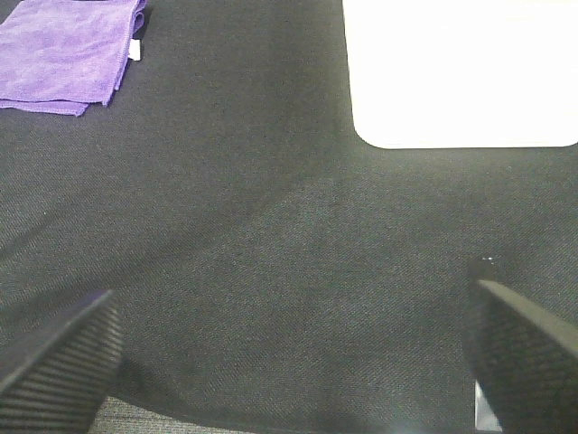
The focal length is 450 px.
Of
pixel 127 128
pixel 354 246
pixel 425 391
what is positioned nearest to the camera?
pixel 425 391

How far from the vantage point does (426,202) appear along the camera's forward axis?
1.317ft

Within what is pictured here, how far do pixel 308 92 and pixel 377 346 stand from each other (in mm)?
271

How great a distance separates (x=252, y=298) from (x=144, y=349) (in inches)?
3.39

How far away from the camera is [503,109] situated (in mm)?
434

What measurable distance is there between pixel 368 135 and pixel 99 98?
0.282 m

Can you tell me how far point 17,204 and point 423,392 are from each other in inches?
14.60

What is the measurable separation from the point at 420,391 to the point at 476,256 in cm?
12.0

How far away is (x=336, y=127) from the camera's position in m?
0.452

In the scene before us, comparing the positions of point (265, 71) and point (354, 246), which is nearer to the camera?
point (354, 246)

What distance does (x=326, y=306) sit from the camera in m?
0.350

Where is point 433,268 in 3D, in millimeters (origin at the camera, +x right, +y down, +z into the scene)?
(117, 54, 366)

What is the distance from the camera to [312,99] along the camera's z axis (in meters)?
0.475

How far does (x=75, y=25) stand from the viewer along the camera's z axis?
54.1cm

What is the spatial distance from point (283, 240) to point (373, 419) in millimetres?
149

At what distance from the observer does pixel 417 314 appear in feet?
1.132

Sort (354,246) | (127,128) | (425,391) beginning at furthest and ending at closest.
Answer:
(127,128)
(354,246)
(425,391)

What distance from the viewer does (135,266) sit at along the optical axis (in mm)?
372

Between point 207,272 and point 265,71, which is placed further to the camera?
point 265,71

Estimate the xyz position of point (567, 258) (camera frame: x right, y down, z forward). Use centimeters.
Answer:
(22.5, 4.6, 36.8)

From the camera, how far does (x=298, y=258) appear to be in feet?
1.224

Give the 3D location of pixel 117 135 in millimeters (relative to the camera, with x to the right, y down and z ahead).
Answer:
(-171, -66, 452)
